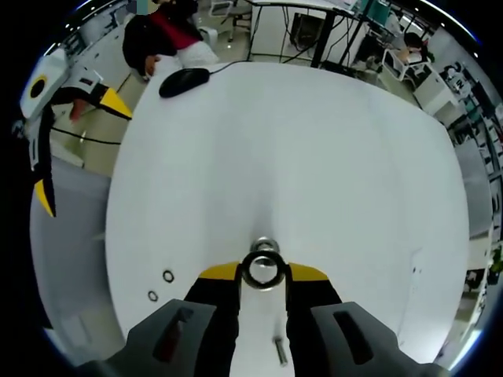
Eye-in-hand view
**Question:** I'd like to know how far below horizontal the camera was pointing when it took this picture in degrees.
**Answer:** 74°

